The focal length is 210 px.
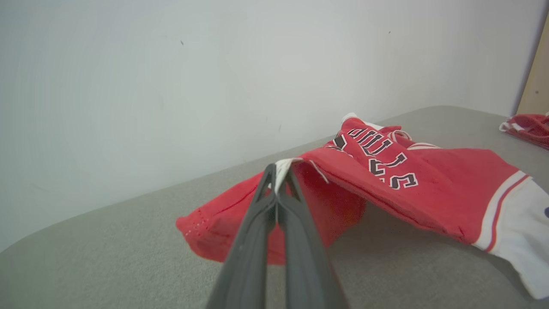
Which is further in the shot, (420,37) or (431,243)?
(420,37)

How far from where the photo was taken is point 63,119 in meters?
0.424

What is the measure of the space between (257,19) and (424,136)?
44.8 centimetres

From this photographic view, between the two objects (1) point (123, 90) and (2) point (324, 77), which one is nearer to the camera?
(1) point (123, 90)

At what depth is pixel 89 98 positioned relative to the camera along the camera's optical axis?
0.428 m

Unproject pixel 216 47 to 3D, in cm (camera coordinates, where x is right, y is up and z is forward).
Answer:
(-13.5, 27.2, 47.5)

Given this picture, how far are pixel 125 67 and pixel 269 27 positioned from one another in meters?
0.342

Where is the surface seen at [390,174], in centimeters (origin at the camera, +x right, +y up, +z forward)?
(15.5, -1.4, 27.5)

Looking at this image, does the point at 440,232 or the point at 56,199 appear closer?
the point at 440,232

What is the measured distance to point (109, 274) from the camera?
0.739 ft

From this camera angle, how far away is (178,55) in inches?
17.93

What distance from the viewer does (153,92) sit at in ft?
1.530

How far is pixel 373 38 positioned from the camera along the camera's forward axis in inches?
23.43

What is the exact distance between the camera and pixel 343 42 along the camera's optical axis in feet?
1.871

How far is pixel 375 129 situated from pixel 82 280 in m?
0.456

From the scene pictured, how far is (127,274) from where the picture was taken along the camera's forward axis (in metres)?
0.223

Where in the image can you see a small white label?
(281, 168)

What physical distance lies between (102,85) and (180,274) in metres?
0.448
